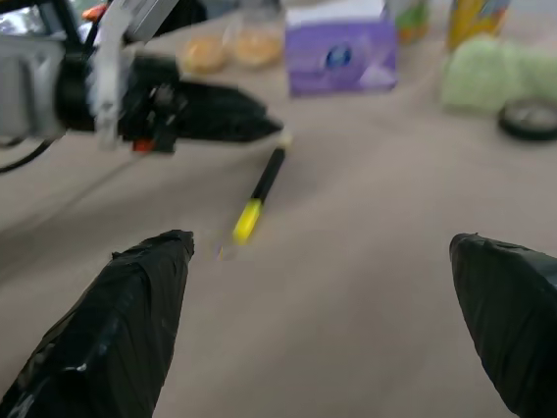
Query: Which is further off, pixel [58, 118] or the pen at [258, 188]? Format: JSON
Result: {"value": "pen at [258, 188]"}
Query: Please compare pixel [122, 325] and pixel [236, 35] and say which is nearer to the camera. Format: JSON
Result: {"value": "pixel [122, 325]"}
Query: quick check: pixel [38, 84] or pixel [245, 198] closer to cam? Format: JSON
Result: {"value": "pixel [38, 84]"}
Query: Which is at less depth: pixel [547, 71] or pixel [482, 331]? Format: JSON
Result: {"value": "pixel [482, 331]"}
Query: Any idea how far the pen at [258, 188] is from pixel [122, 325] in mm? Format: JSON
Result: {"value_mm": 233}
